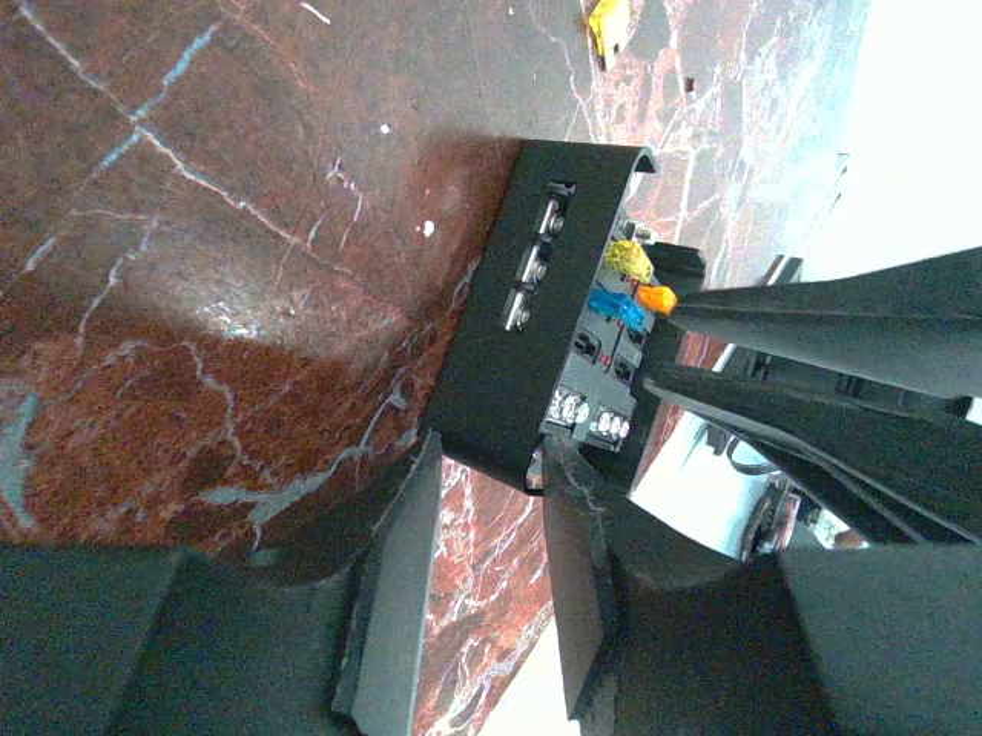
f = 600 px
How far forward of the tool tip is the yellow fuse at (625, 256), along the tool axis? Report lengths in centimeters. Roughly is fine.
4
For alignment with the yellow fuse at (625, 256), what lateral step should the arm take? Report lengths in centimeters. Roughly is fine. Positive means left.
-4
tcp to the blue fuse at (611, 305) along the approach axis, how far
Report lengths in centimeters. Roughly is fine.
3
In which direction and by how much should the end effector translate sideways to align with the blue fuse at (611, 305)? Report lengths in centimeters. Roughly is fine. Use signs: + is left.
-4
